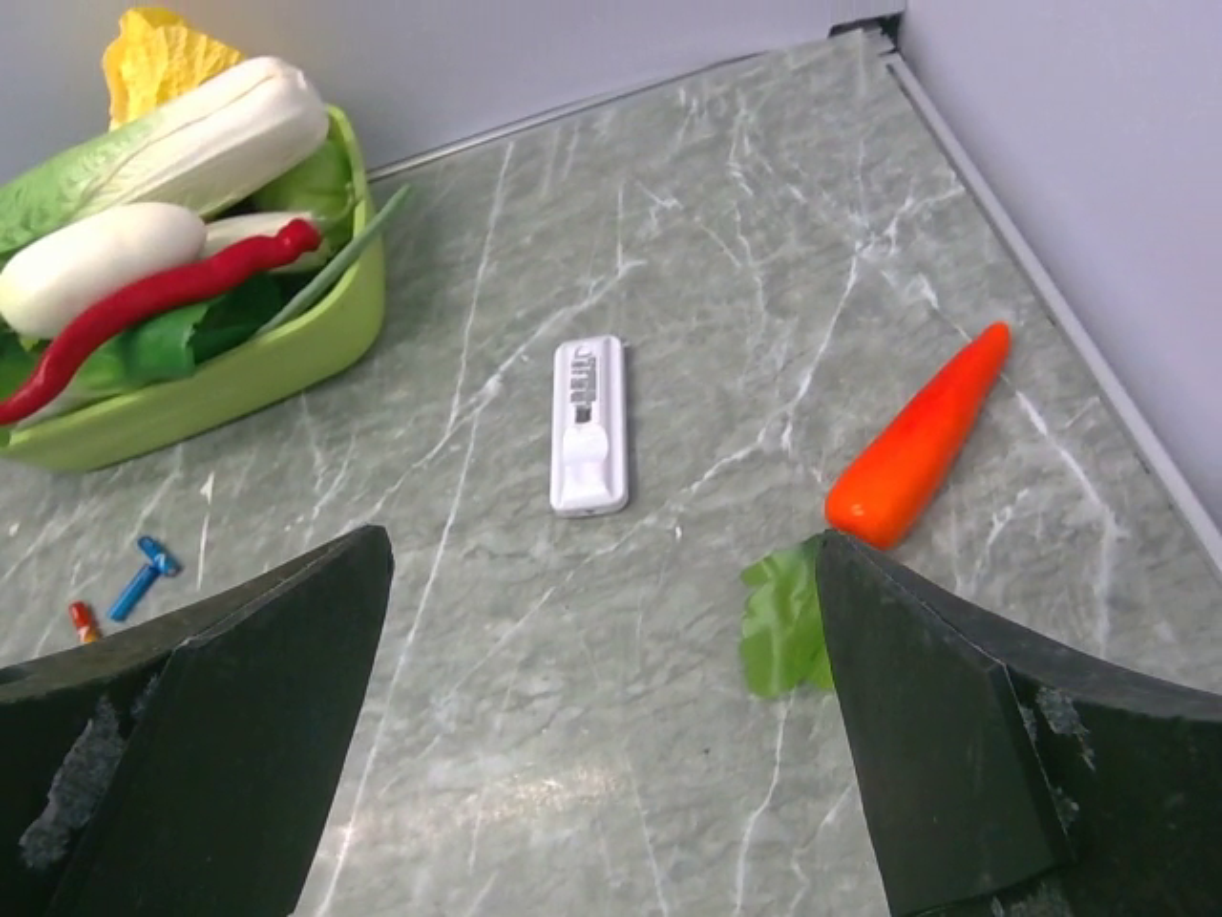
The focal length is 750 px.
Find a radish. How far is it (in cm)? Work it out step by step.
Pixel: (98, 266)
Opposite edges: (78, 222), (115, 291)
Size in the image = √((115 - 78)² + (291 - 222)²) = 78 px
Actual size ≈ 4.8 cm
Distance from the camera = focal length × actual size / size in the image = 750 × 4.8 / 78 = 46.2 cm
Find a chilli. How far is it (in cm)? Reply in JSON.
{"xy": [153, 304], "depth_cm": 47.3}
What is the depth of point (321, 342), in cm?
53.9
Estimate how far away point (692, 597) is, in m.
0.436
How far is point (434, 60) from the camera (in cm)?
64.4
